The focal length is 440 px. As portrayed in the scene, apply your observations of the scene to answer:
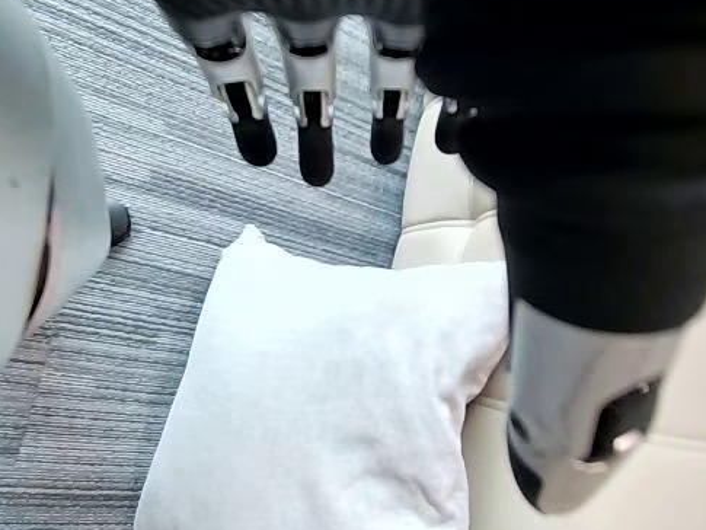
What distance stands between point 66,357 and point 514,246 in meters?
0.581

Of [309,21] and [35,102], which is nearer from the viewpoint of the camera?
[309,21]

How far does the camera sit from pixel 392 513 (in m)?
0.341

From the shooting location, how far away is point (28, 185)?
153mm

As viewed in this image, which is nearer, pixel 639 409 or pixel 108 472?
pixel 639 409

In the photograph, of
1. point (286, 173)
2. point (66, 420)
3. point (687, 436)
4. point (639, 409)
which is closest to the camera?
point (639, 409)

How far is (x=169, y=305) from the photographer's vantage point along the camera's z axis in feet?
1.882

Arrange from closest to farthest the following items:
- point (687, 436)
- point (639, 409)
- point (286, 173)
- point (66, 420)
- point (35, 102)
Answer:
point (639, 409), point (35, 102), point (687, 436), point (66, 420), point (286, 173)

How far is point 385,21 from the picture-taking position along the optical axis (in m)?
0.070

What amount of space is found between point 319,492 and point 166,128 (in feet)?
1.586

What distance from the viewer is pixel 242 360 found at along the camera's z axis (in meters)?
0.454

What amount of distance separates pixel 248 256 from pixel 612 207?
0.530m

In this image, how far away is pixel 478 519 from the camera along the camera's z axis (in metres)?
0.393

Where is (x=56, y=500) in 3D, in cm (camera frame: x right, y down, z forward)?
(-32.8, 25.9, 50.6)

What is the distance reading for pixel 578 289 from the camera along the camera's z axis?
0.063 meters

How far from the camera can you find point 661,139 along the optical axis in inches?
2.00

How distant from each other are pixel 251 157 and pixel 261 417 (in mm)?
312

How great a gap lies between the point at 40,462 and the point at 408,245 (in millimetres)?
508

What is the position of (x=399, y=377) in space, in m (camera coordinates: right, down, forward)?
(0.038, 0.091, 0.361)

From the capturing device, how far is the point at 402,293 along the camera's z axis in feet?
1.275

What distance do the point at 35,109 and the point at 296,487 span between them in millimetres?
334

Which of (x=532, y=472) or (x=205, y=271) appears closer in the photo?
(x=532, y=472)

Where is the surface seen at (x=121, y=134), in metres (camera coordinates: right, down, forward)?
(-0.295, -0.167, 0.562)
